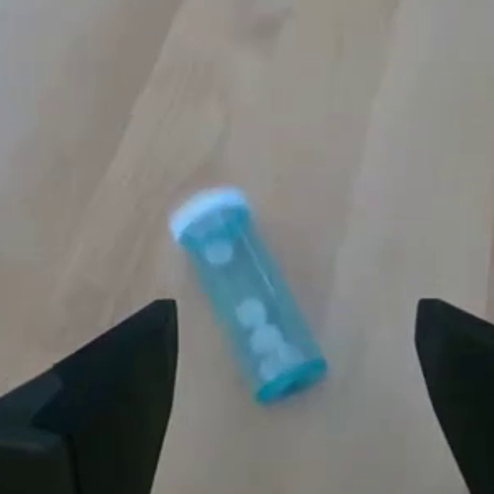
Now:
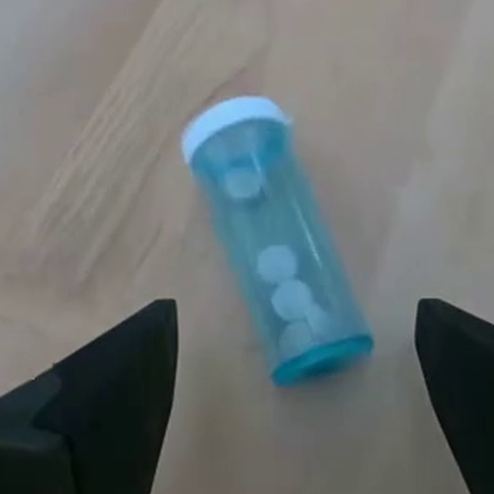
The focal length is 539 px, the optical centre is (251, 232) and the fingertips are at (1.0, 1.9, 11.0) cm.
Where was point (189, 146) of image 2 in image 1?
[177, 228]
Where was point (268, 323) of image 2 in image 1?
[248, 360]
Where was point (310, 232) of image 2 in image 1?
[273, 287]
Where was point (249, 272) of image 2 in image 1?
[231, 321]
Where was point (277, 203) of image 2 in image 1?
[246, 266]
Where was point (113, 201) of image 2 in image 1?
[120, 271]
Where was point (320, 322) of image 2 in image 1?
[288, 354]
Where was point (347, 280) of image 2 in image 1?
[304, 321]
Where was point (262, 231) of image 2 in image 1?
[238, 288]
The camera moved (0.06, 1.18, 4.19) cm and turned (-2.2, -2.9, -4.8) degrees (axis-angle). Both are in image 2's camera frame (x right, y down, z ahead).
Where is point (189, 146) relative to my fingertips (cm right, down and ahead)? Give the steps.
Same point in image 1: (177, 228)
Lens distortion: small
Corrected for the turn = (177, 228) rotated by (2.2, 2.9, 4.8) degrees = (206, 202)
Shift in y = 202 - 146 = 56 px
Pixels from centre = 202 - 232 = -30 px
Depth = (focal length × move down - pixels from centre × move ahead) / shift = (539 × 1.18 - (-30) × 4.19) / 56 = (636.02 - (-125.7)) / 56 = 761.72 / 56 = 13.6 cm
Right of the camera = (x - centre x) × depth / focal length = (189 - 251) × 13.6 / 539 = -1.6 cm
Down from the camera = (y - centre y) × depth / focal length = (146 - 232) × 13.6 / 539 = -2.2 cm
From the fingertips = (right, down, depth) - fingertips = (-1.6, -2.2, 13.6) - (1.0, 1.9, 11.0) = (-2.6, -4.1, 2.6) cm
If I closed now, would that point be between the fingertips? no
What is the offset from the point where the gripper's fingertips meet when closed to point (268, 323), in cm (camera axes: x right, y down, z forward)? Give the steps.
Same point in image 1: (248, 360)
Lens distortion: small
Corrected for the turn = (248, 360) rotated by (2.2, 2.9, 4.8) degrees = (265, 339)
Shift in y = 339 - 323 = 16 px
Pixels from centre = 339 - 232 = 107 px
Depth = (focal length × move down - pixels from centre × move ahead) / shift = (539 × 1.18 - 107 × 4.19) / 16 = (636.02 - 448.33) / 16 = 187.69 / 16 = 11.7 cm
Right of the camera = (x - centre x) × depth / focal length = (268 - 251) × 11.7 / 539 = 0.4 cm
Down from the camera = (y - centre y) × depth / focal length = (323 - 232) × 11.7 / 539 = 2.0 cm
From the fingertips = (right, down, depth) - fingertips = (0.4, 2.0, 11.7) - (1.0, 1.9, 11.0) = (-0.6, 0.1, 0.7) cm
If I closed now, would that point be between the fingertips? maybe
